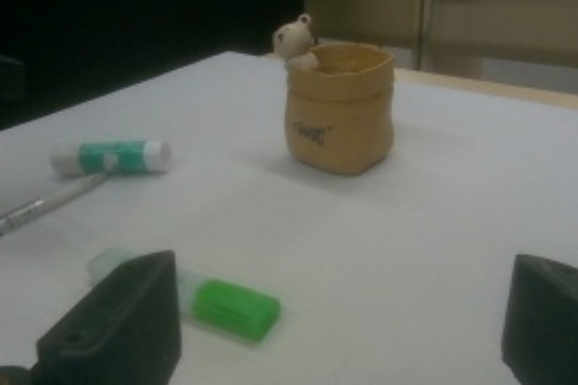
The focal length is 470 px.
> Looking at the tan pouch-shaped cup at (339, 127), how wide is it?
7.7 centimeters.
